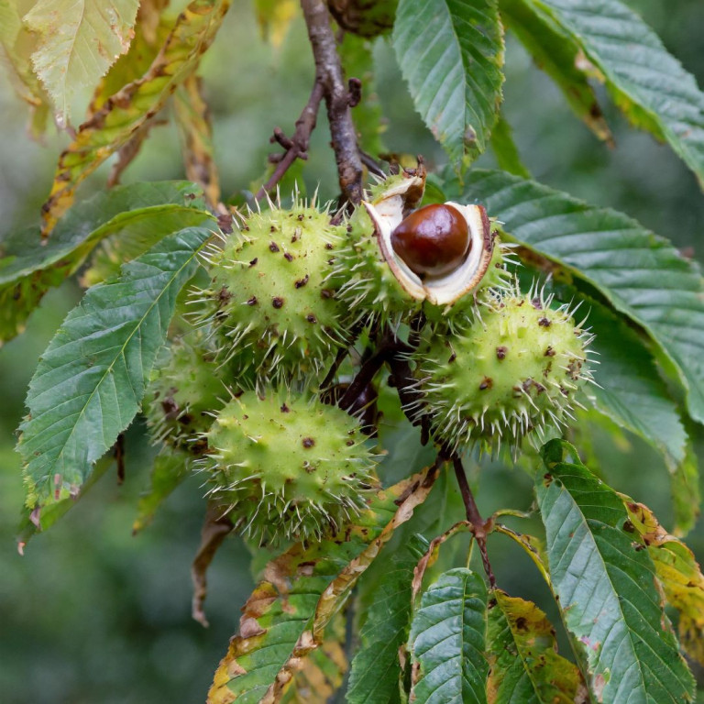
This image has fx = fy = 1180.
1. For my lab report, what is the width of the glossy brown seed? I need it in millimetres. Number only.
25
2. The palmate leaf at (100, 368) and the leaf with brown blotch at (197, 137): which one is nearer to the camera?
palmate leaf
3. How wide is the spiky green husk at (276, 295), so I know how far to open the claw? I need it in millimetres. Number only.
49
